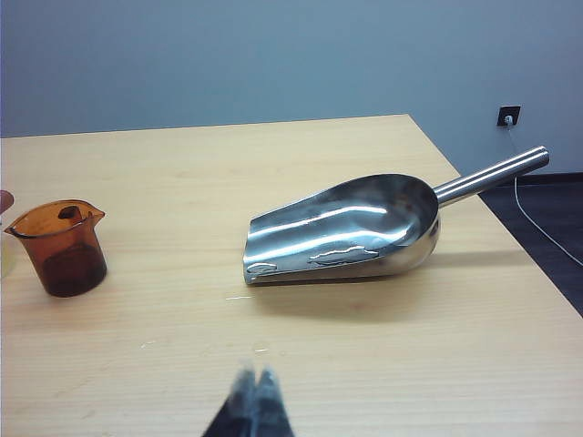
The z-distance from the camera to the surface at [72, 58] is 157.6 cm.
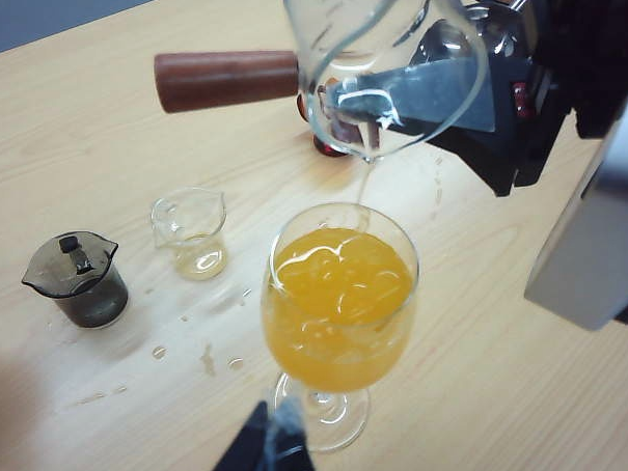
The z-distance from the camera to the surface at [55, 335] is 38.7 cm.
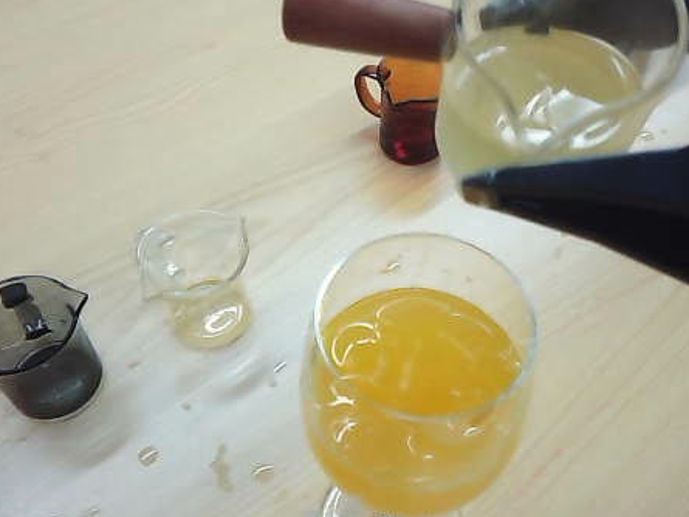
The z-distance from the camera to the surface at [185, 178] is 51.1 cm.
